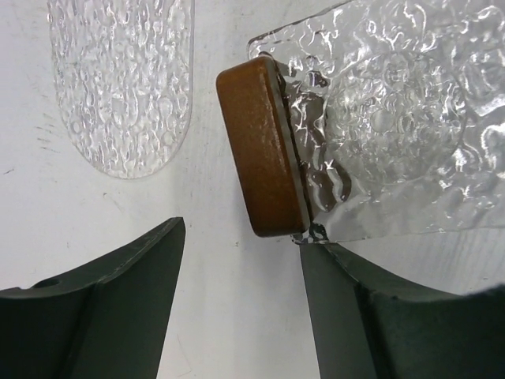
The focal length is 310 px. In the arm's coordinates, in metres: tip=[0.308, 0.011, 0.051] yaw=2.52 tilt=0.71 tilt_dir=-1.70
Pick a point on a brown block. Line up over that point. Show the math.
Brown block: pixel (249, 94)
Spot straight below the gripper: (271, 202)
Offset right in the picture ≈ 0.018 m, ignoring height (the point only appears left of the landing spot because of the viewpoint)
Offset up in the picture ≈ 0.061 m
Picture right, in the arm's axes = (cos(yaw), sin(yaw)) = (cos(2.52), sin(2.52)) = (-0.813, 0.582)
Picture up, in the arm's axes = (-sin(yaw), cos(yaw)) = (-0.582, -0.813)
Move = offset right × picture right + offset up × picture up = 0.018 × (-0.813, 0.582) + 0.061 × (-0.582, -0.813) = (-0.050, -0.039) m
Target = tip + move = (0.308, 0.011) + (-0.050, -0.039) = (0.258, -0.028) m
Distance to move = √((-0.050)² + (-0.039)²) = 0.063 m
Lined up before moving (within 0.02 m)? 0.063 ≥ 0.02, so no
